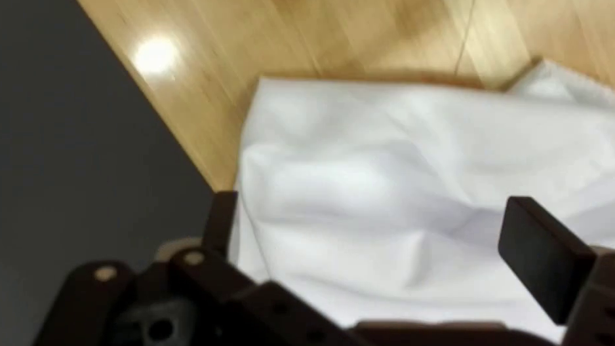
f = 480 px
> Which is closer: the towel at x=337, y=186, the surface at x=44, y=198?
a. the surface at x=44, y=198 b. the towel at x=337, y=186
b.
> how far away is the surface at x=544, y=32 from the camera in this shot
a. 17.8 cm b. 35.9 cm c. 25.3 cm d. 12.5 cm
c.
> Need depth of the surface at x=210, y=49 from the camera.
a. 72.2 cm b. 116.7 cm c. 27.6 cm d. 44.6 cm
c.
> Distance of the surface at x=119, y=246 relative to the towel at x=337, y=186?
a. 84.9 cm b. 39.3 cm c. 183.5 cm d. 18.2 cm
d.
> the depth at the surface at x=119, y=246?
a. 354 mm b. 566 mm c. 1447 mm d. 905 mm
a.
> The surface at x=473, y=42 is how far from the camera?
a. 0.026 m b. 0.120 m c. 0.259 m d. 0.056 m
c.
